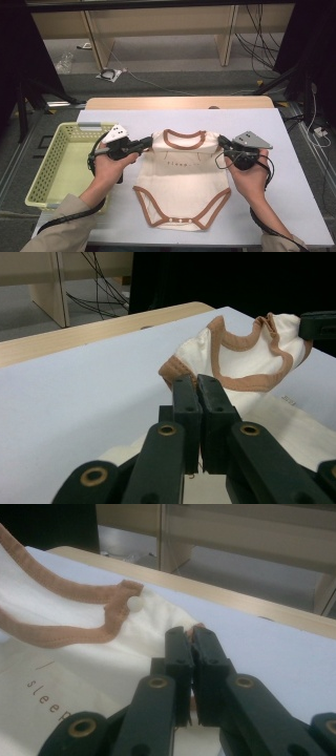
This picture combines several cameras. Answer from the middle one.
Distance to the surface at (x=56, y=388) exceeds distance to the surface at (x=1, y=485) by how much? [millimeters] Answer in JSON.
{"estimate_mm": 92}

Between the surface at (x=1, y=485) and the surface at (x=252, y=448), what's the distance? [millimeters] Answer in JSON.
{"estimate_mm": 212}

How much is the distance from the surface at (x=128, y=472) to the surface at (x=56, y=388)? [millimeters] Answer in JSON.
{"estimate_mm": 250}

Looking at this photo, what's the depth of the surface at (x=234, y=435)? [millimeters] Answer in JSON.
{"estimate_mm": 66}

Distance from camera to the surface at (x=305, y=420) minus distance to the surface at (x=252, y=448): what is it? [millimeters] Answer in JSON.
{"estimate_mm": 240}

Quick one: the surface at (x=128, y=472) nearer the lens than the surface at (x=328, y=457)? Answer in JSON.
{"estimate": true}

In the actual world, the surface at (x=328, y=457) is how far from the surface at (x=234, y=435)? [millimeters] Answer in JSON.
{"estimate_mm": 265}

